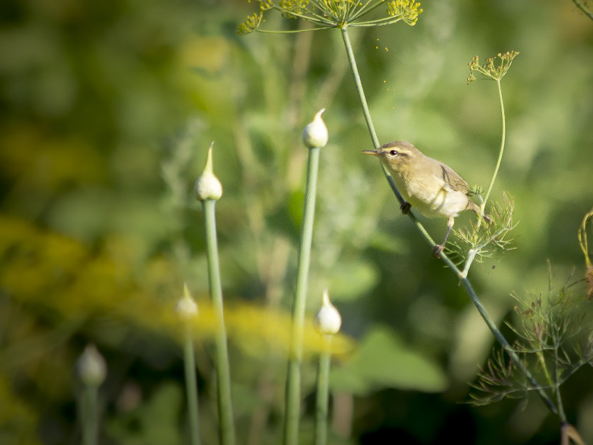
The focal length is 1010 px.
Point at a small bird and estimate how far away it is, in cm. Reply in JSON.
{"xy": [427, 185], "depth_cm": 70.7}
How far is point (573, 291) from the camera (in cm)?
64.1
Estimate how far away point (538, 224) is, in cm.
96.2
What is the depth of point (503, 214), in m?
0.623
